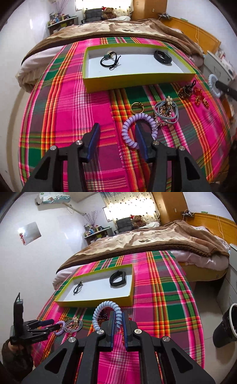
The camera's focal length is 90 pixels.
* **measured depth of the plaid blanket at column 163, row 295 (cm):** 20
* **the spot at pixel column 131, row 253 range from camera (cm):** 56
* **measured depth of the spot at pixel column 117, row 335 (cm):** 17
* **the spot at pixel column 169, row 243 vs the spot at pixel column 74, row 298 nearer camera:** spot at pixel column 74, row 298
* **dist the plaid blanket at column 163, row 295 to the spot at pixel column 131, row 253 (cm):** 44
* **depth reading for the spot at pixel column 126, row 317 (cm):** 10
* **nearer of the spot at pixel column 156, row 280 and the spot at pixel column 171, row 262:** spot at pixel column 156, row 280
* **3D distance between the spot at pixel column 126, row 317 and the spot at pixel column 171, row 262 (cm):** 30
